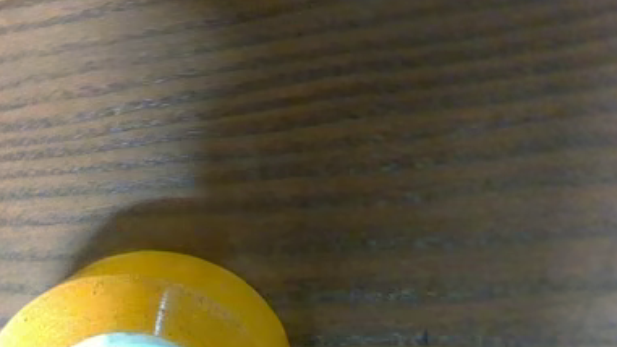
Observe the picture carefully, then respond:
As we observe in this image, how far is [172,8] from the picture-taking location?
0.094 m

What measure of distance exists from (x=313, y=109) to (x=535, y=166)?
37mm

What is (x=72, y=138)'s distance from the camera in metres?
0.097

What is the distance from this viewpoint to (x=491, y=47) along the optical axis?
0.090 metres

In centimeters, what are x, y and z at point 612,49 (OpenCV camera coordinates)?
(4.6, -1.9, 8.9)

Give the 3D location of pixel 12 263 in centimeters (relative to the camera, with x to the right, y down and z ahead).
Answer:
(-6.1, 1.8, 10.0)

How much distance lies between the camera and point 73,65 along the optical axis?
9.6 cm

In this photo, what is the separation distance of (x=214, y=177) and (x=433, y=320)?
0.046 metres

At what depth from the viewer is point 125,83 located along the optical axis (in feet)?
0.312

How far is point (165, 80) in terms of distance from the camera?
9.5cm

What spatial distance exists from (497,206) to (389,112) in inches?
0.94

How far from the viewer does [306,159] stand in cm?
9.4

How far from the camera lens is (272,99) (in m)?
0.094

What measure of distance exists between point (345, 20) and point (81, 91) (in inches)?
1.97

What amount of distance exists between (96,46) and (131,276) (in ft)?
0.143

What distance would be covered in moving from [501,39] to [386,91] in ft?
0.063

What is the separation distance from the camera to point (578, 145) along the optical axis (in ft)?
0.295

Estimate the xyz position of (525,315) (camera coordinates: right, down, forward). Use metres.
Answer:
(0.036, 0.024, 0.093)
